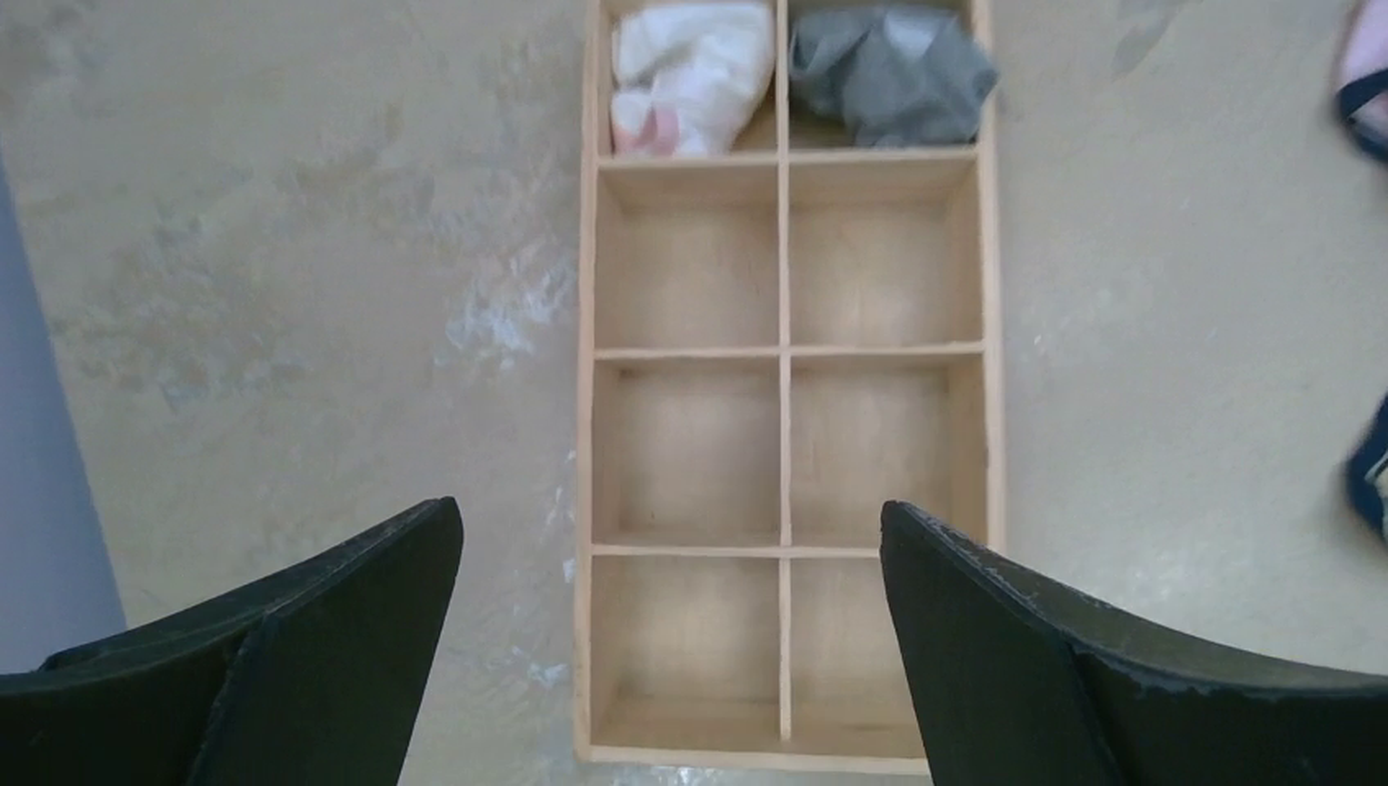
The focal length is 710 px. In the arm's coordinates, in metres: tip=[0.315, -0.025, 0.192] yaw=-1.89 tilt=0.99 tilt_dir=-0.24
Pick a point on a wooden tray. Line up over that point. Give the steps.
Wooden tray: pixel (822, 383)
Spot straight below the gripper: (727, 508)
Error right in the image ≈ 0.043 m
Error up in the image ≈ 0.056 m
Image right, in the arm's axes = (cos(yaw), sin(yaw)) = (cos(-1.89), sin(-1.89)) = (-0.314, -0.949)
Image up, in the arm's axes = (-sin(yaw), cos(yaw)) = (0.949, -0.314)
Move = error right × image right + error up × image up = 0.043 × (-0.314, -0.949) + 0.056 × (0.949, -0.314) = (0.040, -0.058) m
Goal = tip + move = (0.315, -0.025) + (0.040, -0.058) = (0.355, -0.083) m
Length of the move = √(0.040² + (-0.058)²) = 0.070 m
Lined up to begin with (within 0.02 m)? 0.070 ≥ 0.02, so no
